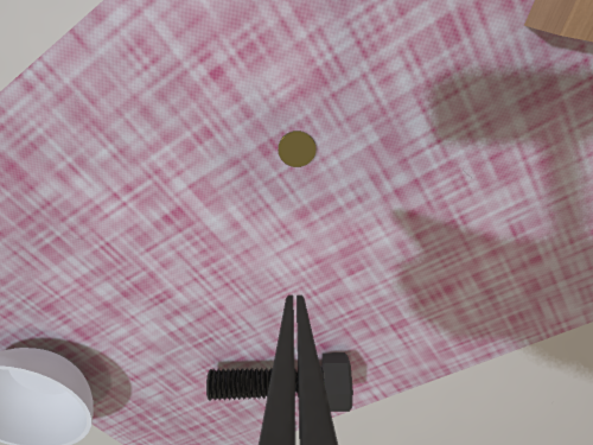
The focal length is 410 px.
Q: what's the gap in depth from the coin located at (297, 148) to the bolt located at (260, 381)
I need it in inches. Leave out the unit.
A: 2.7
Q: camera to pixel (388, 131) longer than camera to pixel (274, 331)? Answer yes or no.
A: no
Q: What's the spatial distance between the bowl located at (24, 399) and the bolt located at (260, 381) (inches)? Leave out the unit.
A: 6.9
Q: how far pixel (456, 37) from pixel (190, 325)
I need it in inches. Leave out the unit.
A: 8.6
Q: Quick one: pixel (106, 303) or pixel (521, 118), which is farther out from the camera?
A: pixel (106, 303)
